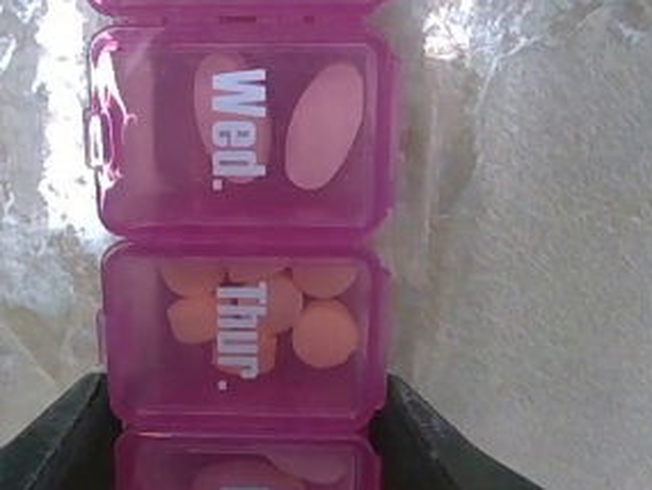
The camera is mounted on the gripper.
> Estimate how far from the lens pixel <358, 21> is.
0.117 metres
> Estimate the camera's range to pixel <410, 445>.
0.116 metres
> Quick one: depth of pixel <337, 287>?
0.123 metres
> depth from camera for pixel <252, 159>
0.117 metres
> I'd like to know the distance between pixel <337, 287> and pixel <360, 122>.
0.022 metres
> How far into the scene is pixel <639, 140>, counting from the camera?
0.141 metres
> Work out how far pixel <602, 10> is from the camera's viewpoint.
0.135 metres
